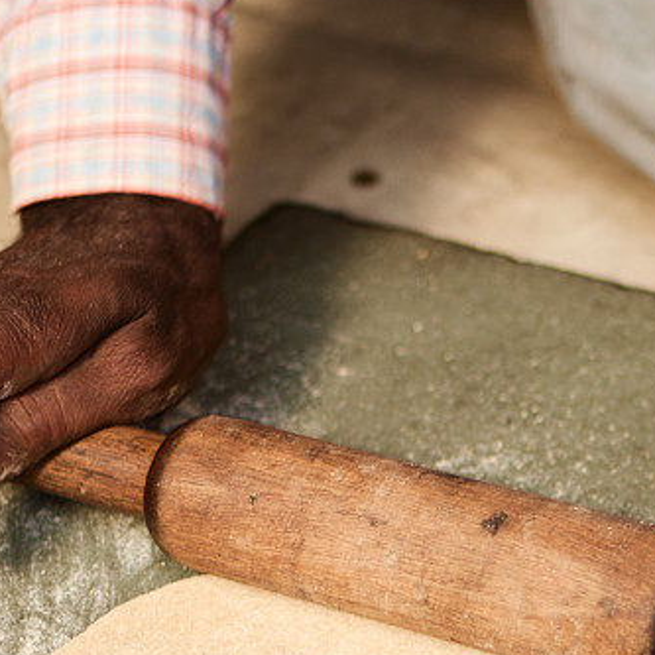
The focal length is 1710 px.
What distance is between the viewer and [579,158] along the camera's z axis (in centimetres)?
245

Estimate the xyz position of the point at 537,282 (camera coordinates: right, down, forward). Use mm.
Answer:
(242, -52, 1968)

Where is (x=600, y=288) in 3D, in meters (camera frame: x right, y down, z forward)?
(0.31, -0.04, 1.95)

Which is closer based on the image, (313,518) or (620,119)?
(313,518)

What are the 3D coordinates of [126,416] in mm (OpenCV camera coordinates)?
(-192, 85, 1640)

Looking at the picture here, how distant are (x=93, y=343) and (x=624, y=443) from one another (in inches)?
21.1

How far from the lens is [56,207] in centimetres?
174

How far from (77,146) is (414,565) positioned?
1.95 feet

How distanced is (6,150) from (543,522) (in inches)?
51.7

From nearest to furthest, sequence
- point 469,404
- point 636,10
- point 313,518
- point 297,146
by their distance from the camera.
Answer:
point 313,518
point 469,404
point 636,10
point 297,146

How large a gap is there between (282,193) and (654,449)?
2.88 ft

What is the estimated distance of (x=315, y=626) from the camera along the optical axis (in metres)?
1.48

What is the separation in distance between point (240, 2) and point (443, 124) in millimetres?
529

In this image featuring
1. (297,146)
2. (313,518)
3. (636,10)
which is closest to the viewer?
(313,518)

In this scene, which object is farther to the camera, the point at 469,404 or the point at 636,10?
the point at 636,10

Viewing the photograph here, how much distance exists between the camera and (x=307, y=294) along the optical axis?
6.45 feet

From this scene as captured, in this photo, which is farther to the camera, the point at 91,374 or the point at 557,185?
the point at 557,185

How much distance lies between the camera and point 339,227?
2098 mm

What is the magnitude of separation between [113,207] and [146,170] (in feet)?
0.17

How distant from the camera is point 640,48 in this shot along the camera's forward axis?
216 cm

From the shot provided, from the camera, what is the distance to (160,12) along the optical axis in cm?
179

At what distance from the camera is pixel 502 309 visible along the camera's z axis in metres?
1.92

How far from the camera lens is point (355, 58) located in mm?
2756
